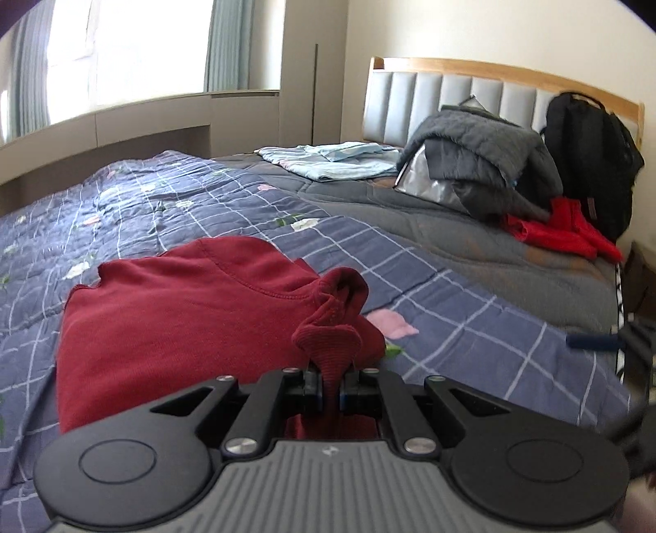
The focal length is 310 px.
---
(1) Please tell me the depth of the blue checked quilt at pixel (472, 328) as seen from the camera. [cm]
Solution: Around 25.7cm
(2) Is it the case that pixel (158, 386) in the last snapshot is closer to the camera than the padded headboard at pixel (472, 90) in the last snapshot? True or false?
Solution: True
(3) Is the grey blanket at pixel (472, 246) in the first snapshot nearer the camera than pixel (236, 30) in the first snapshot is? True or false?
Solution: True
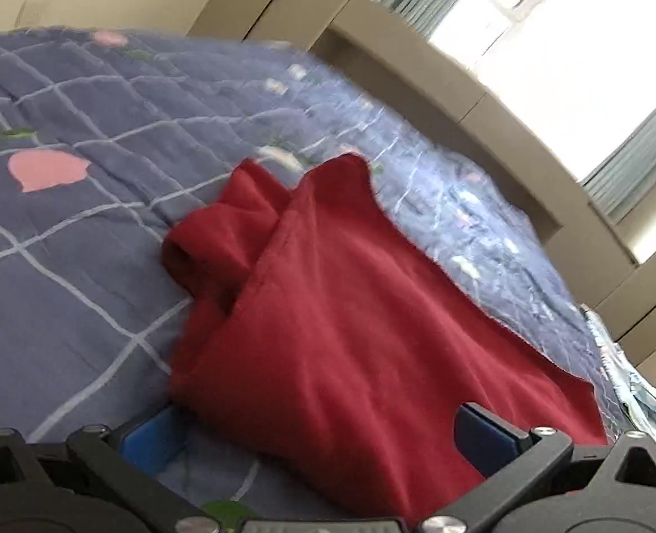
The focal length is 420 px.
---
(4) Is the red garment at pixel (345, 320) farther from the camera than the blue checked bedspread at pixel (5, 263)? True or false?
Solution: True
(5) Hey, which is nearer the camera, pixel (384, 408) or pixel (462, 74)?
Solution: Pixel (384, 408)
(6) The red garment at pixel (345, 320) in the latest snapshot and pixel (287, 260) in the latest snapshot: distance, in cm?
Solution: Around 5.0cm
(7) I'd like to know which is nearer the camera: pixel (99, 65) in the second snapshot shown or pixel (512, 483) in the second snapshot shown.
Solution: Pixel (512, 483) in the second snapshot shown
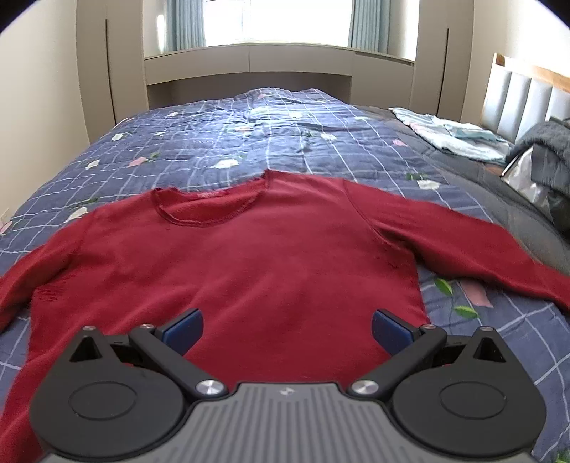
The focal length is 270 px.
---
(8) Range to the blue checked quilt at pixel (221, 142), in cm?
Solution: Around 57.6cm
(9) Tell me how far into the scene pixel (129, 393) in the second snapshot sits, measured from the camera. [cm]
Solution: Around 13.1cm
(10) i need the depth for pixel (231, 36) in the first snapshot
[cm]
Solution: Around 157.9cm
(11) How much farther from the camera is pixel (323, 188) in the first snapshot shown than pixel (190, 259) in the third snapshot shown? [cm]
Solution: 51.8cm
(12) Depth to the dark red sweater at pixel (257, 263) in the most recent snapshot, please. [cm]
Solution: Around 24.1cm
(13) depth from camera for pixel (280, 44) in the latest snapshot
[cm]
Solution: Around 129.7cm
